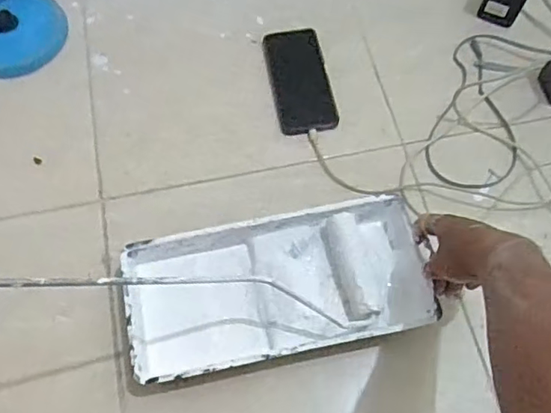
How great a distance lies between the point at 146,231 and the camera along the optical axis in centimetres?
70.4

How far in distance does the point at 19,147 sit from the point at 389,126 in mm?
498

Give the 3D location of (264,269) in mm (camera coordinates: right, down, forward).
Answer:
(-13, 73, 645)

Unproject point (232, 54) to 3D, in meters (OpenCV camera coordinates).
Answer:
(-0.063, -0.223, 0.824)

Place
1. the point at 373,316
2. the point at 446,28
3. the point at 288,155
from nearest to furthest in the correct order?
the point at 373,316, the point at 288,155, the point at 446,28

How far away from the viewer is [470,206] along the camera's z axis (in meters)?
0.721

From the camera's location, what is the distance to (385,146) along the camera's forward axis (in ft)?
2.494

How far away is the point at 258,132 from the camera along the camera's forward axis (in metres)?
0.769

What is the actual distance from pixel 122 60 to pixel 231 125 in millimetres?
191

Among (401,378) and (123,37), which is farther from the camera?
(123,37)

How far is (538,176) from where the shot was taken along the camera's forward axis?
28.91 inches

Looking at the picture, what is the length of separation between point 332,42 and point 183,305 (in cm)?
44.2

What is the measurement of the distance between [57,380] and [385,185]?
45.9cm

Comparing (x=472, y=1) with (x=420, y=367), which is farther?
(x=472, y=1)

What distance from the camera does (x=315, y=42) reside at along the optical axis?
81.7cm

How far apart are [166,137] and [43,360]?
1.061ft

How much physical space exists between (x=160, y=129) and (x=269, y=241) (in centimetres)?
24.0

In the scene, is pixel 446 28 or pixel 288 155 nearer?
pixel 288 155

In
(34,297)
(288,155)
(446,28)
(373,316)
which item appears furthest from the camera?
(446,28)

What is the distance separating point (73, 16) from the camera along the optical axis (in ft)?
2.749

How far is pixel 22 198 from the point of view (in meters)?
0.693

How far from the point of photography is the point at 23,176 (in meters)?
0.713

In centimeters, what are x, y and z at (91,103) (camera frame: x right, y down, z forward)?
(-25.7, -14.4, 77.8)
